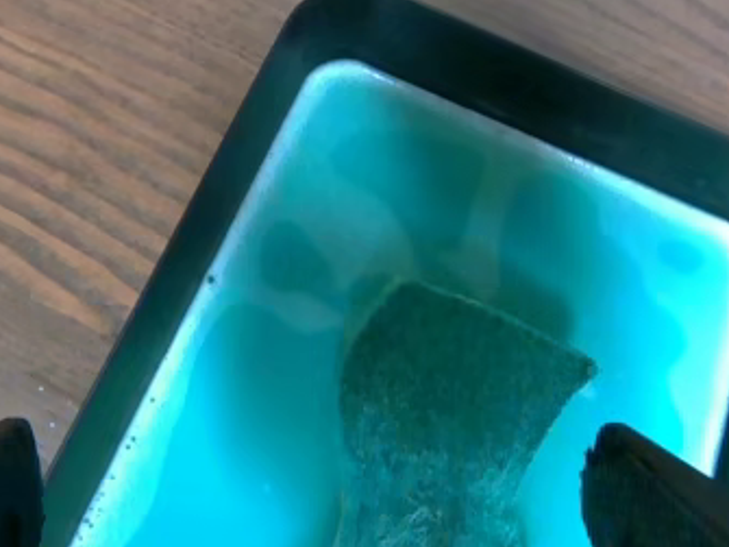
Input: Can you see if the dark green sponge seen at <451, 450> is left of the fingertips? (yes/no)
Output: no
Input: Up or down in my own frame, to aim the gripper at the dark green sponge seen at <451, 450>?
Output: down
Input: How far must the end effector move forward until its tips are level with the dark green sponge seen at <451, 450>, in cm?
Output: 7 centimetres
